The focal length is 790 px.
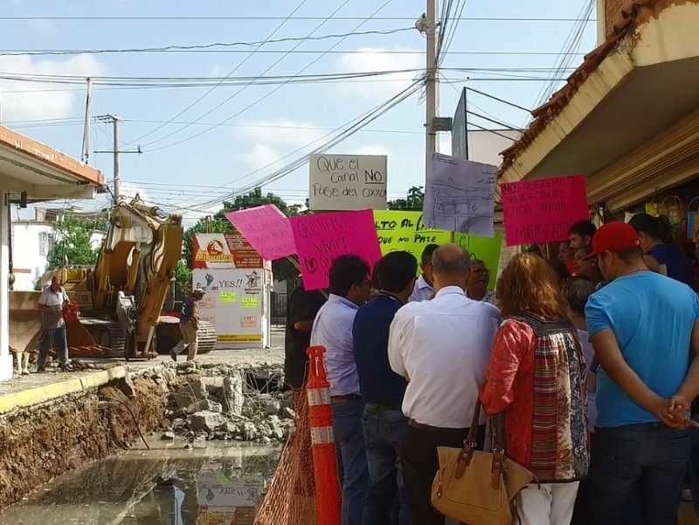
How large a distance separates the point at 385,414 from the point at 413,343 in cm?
77

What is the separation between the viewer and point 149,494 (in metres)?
9.76

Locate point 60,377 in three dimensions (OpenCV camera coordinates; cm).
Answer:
(-454, 181, 1245)

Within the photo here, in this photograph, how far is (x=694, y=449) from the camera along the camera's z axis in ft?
13.7

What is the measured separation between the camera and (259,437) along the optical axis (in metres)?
13.2

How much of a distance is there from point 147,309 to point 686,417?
16.1 m

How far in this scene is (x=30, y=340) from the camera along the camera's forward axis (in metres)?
16.1

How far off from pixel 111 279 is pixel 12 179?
7.18m

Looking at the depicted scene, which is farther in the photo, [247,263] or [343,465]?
[247,263]

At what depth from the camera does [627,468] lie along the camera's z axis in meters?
3.56

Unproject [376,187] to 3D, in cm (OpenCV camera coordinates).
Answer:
(29, -81, 863)

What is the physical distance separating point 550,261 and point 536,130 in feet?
4.19

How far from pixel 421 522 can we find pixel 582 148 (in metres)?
3.96

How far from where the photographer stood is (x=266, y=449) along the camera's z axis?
1264cm

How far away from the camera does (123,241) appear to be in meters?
19.1

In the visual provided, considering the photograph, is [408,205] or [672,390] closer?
[672,390]

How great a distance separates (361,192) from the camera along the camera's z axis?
862 cm

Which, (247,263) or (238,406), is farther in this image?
(247,263)

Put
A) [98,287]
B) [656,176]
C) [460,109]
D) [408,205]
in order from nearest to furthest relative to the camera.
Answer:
[656,176], [460,109], [98,287], [408,205]

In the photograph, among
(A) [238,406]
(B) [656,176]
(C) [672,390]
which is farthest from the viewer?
(A) [238,406]

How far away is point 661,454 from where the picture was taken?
11.6 feet

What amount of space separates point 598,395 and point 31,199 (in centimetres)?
1180

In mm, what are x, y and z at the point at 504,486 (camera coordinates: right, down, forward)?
(645, 933, 3293)
